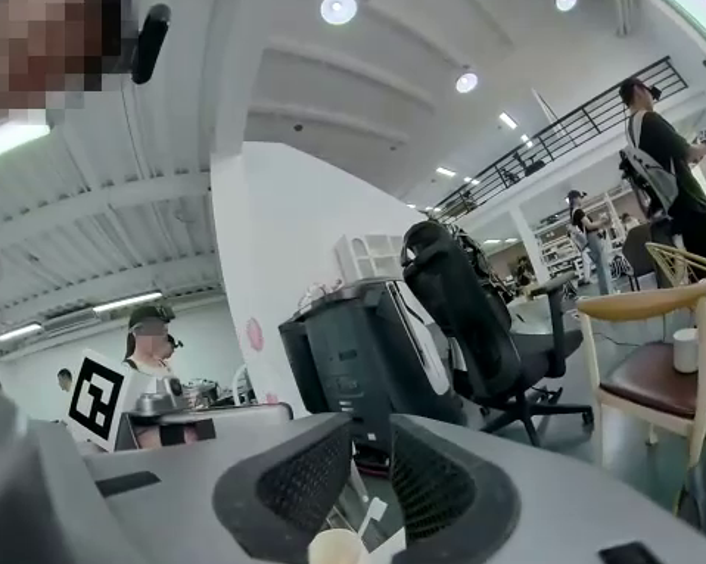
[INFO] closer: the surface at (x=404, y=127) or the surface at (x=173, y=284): the surface at (x=173, y=284)
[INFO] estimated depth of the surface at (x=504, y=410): 94.3 cm
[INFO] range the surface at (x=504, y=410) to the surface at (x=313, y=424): 137.0 cm
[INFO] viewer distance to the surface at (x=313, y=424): 7.7 cm
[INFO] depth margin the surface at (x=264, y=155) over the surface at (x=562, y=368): 222.6 cm
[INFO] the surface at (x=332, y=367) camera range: 117.4 cm
